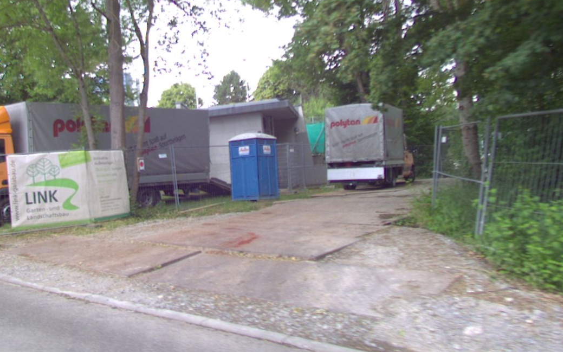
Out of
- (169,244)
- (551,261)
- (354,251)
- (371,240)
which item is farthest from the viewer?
(169,244)

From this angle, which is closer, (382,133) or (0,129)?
(0,129)

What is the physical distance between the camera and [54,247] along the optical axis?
9684 millimetres

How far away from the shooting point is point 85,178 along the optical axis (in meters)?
12.4

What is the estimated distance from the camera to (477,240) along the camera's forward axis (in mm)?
8767

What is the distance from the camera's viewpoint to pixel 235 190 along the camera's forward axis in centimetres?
2124

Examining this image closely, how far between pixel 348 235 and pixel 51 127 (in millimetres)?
9914

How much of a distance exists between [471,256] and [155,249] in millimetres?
4770

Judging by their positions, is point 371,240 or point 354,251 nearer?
point 354,251

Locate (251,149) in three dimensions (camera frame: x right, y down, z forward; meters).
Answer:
(-1.00, -0.80, 17.43)

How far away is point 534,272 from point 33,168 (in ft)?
33.1

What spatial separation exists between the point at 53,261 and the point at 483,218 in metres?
6.74

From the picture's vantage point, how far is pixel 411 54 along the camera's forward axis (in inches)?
309

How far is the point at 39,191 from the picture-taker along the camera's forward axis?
1188cm

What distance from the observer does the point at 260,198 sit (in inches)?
679

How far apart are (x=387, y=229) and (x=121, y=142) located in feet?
24.7

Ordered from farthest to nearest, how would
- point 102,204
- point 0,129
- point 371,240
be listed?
point 0,129, point 102,204, point 371,240

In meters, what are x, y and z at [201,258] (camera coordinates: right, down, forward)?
(-1.22, 1.22, 8.16)

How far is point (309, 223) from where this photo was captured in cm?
1092

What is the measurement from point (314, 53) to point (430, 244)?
3170mm

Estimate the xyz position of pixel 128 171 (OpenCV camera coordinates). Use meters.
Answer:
(-4.16, -0.11, 14.29)

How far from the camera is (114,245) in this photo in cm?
953

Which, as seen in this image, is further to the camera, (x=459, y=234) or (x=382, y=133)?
(x=382, y=133)
